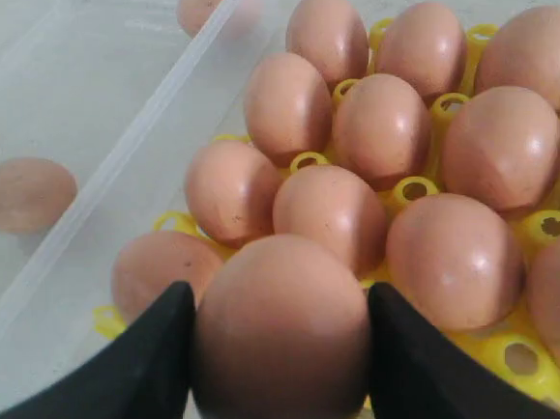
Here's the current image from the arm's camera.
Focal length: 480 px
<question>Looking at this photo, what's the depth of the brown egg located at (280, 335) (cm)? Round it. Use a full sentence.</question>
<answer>From the viewpoint of this photo, the brown egg located at (280, 335) is 9 cm away.</answer>
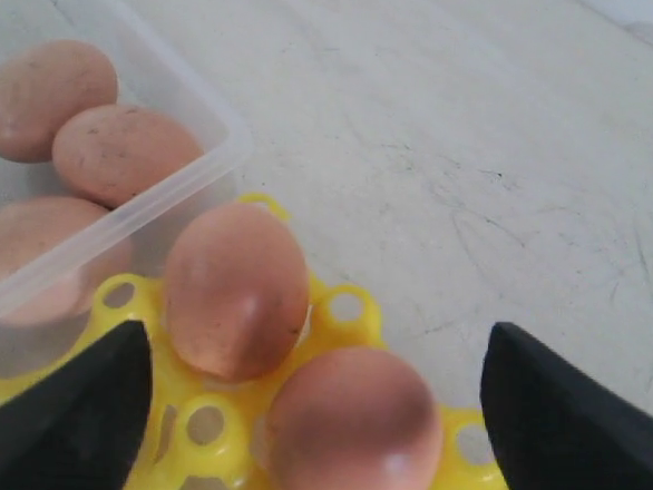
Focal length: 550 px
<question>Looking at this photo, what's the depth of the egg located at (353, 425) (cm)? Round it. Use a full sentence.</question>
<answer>From the viewpoint of this photo, the egg located at (353, 425) is 12 cm away.</answer>
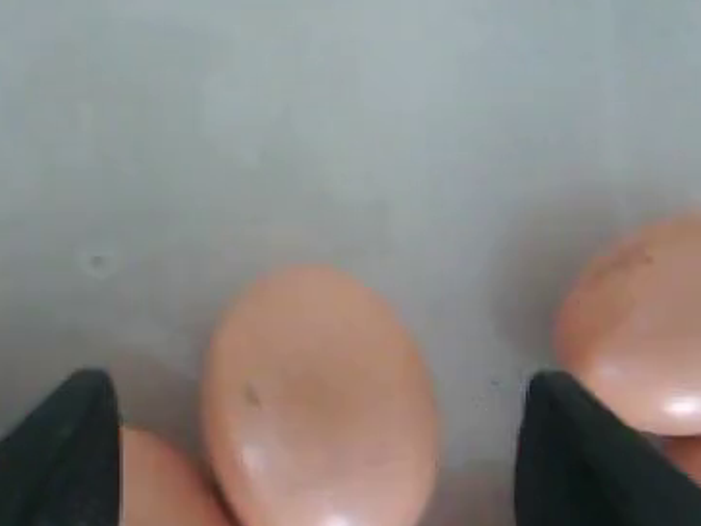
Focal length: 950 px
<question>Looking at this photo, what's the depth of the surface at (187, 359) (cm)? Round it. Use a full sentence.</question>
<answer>From the viewpoint of this photo, the surface at (187, 359) is 20 cm away.</answer>
